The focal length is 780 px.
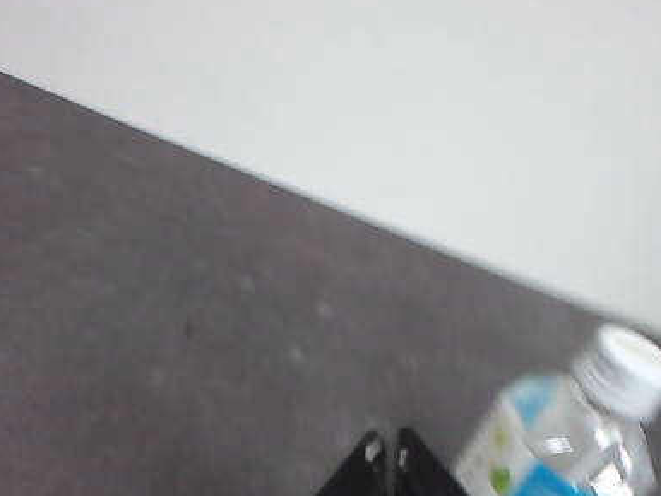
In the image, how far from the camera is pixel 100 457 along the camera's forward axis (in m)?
0.405

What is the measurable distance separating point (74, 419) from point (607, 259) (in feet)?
1.756

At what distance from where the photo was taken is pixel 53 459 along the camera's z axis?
39.4cm

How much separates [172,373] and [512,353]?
0.311m

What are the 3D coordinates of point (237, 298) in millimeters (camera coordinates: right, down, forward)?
(-67, 37, 566)

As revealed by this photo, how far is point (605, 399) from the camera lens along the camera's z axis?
10.34 inches

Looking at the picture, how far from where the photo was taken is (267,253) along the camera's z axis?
2.085 feet

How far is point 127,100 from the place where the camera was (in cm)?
70.8

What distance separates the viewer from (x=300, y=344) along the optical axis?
549 mm

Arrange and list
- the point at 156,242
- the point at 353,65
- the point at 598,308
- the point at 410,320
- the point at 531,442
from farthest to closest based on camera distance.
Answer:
the point at 598,308
the point at 353,65
the point at 410,320
the point at 156,242
the point at 531,442

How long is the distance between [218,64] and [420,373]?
12.62 inches

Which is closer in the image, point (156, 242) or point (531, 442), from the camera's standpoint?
point (531, 442)

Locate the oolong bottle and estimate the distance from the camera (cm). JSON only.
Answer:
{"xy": [567, 459], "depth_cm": 26.2}

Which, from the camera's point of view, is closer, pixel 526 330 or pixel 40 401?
pixel 40 401

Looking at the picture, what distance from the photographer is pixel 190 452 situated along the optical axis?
0.430 m

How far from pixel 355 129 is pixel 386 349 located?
0.222m

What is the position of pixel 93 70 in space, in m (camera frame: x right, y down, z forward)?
(-0.204, -0.153, 0.698)

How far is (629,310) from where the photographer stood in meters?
0.784
